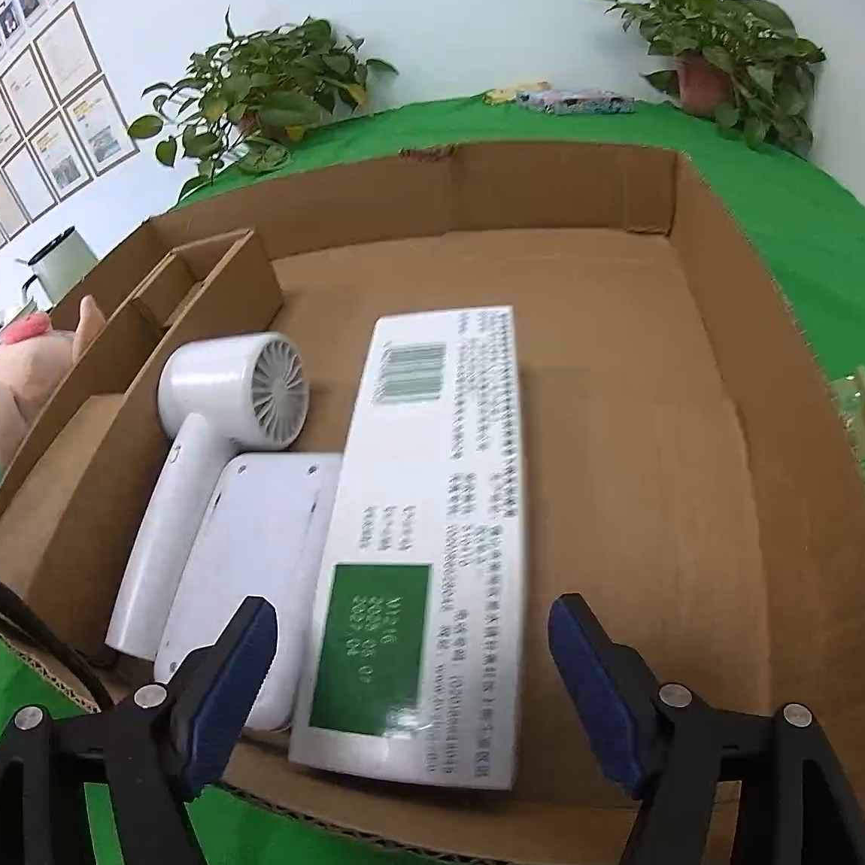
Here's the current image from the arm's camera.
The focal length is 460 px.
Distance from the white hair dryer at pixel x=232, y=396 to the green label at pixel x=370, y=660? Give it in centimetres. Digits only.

12.3

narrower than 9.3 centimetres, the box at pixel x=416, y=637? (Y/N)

Y

